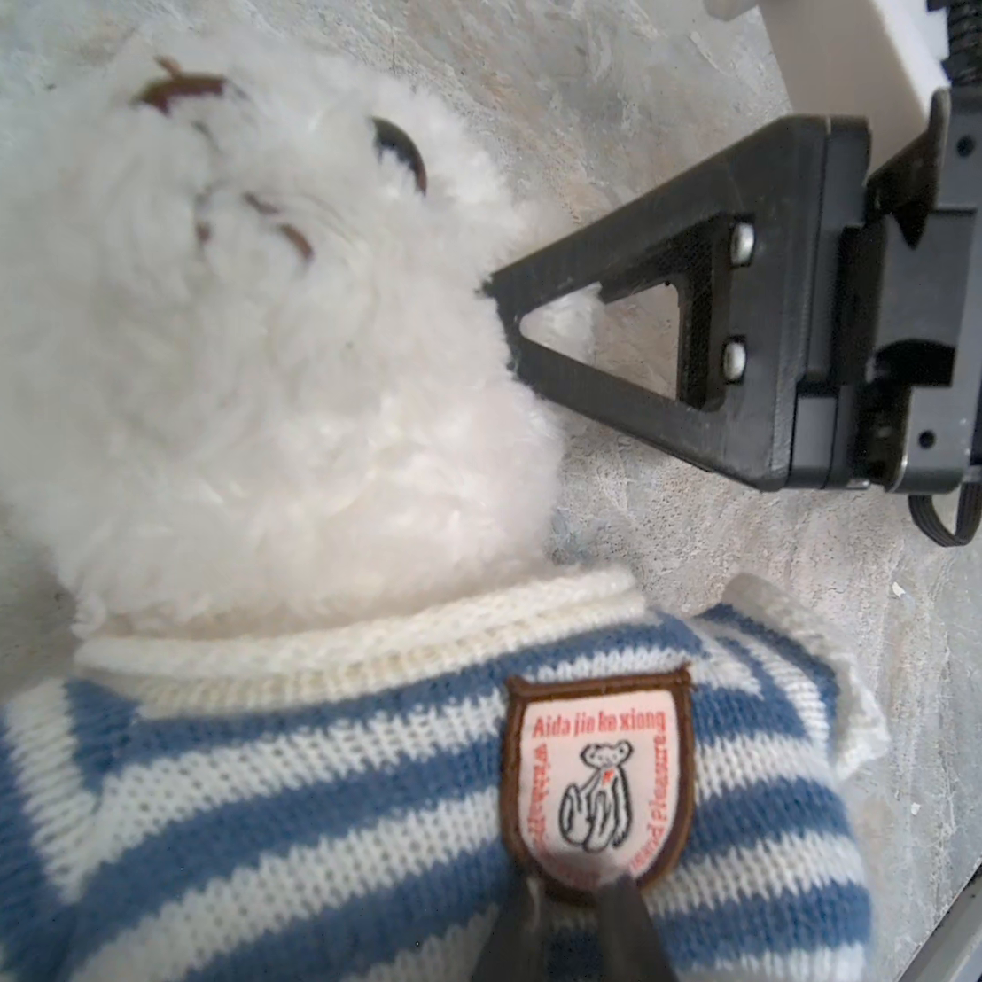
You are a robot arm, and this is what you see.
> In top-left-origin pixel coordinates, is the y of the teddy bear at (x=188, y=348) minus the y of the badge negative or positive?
negative
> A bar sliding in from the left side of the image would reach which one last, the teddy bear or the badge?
the badge
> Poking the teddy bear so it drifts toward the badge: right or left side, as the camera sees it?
left
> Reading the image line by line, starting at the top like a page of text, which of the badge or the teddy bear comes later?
the badge
